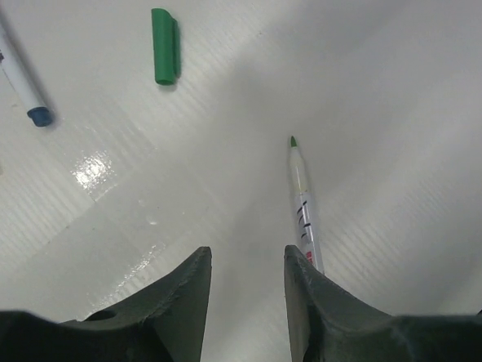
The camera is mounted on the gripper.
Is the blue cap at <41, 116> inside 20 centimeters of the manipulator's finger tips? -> yes
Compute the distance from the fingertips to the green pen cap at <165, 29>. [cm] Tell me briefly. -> Approximately 13.7 centimeters.
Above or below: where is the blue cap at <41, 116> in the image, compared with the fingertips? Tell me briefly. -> The blue cap at <41, 116> appears above the fingertips in the image.
